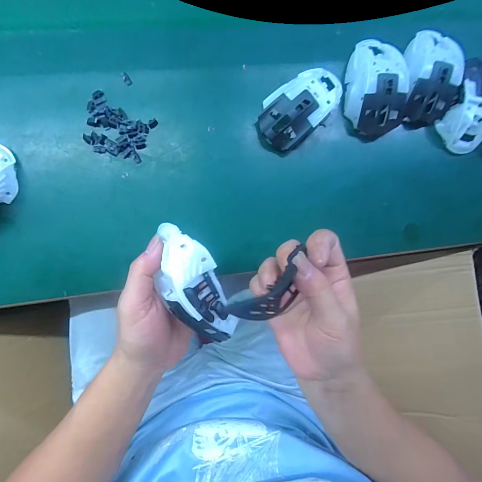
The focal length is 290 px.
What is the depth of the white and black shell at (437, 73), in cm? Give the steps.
Opposite edges: (429, 29), (427, 126)
True size ≈ 12.4 cm
Size in pixels = √((429 − 427)² + (126 − 29)²) = 97 px
Distance from the camera = focal length × true size ÷ size in pixels = 290 × 12.4 ÷ 97 = 37.1 cm
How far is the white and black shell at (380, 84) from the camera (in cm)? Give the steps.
Opposite edges: (374, 39), (370, 141)
True size ≈ 12.7 cm
Size in pixels = √((374 − 370)² + (141 − 39)²) = 102 px
Distance from the camera = focal length × true size ÷ size in pixels = 290 × 12.7 ÷ 102 = 36.1 cm
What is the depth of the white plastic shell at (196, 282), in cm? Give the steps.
Opposite edges: (165, 222), (213, 342)
True size ≈ 10.6 cm
Size in pixels = √((213 − 165)² + (342 − 222)²) = 129 px
Distance from the camera = focal length × true size ÷ size in pixels = 290 × 10.6 ÷ 129 = 23.8 cm
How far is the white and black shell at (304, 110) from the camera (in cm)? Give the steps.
Opposite edges: (262, 139), (335, 75)
True size ≈ 11.6 cm
Size in pixels = √((335 − 262)² + (139 − 75)²) = 97 px
Distance from the camera = focal length × true size ÷ size in pixels = 290 × 11.6 ÷ 97 = 34.7 cm
